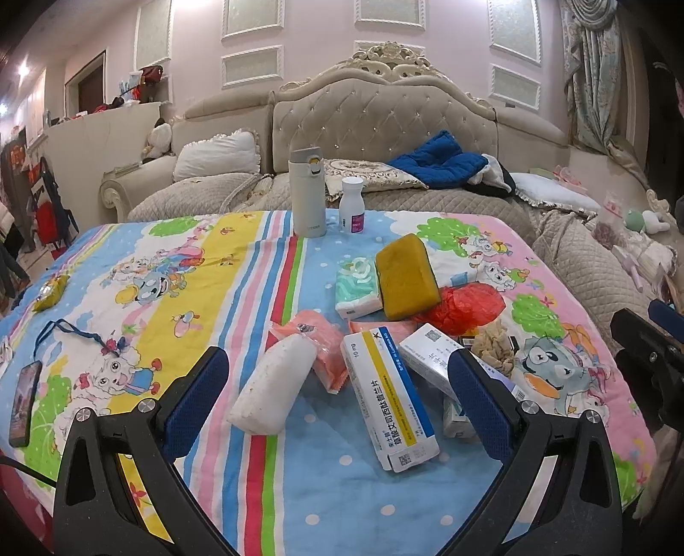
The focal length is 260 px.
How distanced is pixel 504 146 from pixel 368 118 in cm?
97.7

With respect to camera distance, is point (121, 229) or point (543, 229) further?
point (543, 229)

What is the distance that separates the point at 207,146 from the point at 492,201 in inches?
68.87

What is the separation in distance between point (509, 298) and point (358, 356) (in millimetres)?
271

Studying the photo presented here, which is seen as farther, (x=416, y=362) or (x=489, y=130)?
(x=489, y=130)

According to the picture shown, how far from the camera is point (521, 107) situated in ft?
4.298

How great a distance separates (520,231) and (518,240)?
74.5 centimetres

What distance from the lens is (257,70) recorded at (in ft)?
4.522

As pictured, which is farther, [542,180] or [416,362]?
[542,180]

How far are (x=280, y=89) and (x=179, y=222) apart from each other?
142.8 centimetres

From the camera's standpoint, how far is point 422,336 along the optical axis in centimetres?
23.1

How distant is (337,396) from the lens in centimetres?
22.9

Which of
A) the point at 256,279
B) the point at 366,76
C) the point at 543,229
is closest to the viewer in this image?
the point at 256,279

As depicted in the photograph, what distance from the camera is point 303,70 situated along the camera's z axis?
4.532 feet

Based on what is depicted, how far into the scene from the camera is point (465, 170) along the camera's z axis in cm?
115.3

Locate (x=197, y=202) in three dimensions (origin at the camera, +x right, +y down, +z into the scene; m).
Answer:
(-0.678, -0.370, 1.104)

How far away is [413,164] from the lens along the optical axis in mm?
1284

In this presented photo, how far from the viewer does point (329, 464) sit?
173mm

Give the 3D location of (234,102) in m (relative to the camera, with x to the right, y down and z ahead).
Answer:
(-0.718, -1.224, 1.415)

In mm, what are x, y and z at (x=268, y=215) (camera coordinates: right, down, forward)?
(-159, -146, 572)

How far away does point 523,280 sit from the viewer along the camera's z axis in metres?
0.368

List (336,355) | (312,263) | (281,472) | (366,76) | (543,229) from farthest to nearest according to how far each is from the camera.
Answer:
(366,76) > (543,229) > (312,263) > (336,355) > (281,472)

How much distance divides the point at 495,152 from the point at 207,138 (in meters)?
2.007
